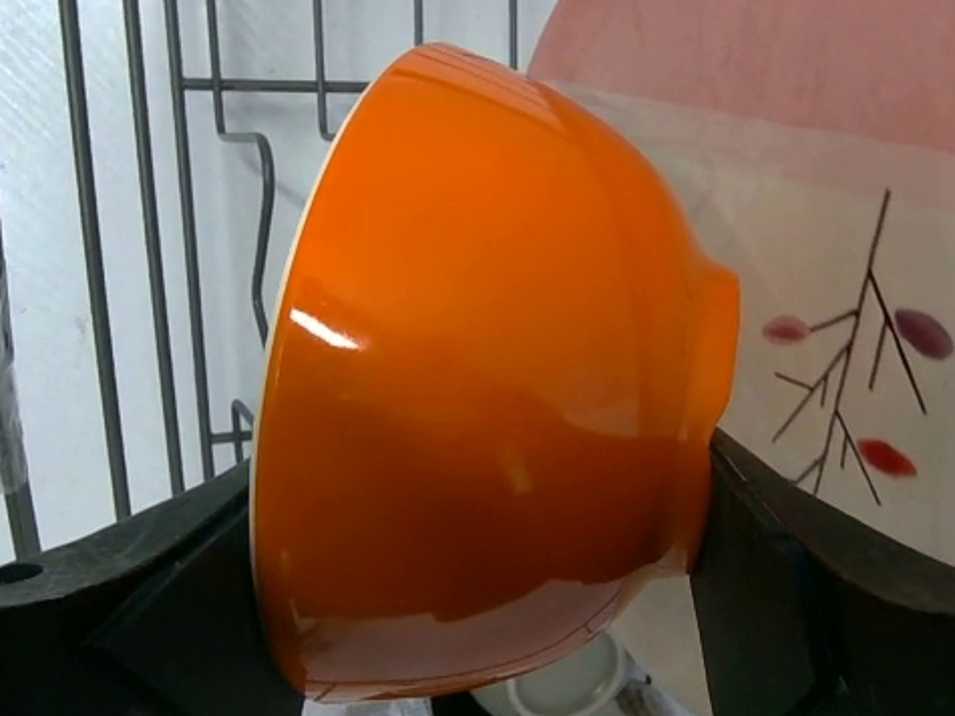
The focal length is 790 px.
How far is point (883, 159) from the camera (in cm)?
14.7
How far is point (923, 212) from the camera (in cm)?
14.1
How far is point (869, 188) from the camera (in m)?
0.15
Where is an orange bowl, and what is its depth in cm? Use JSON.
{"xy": [503, 352], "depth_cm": 9.7}
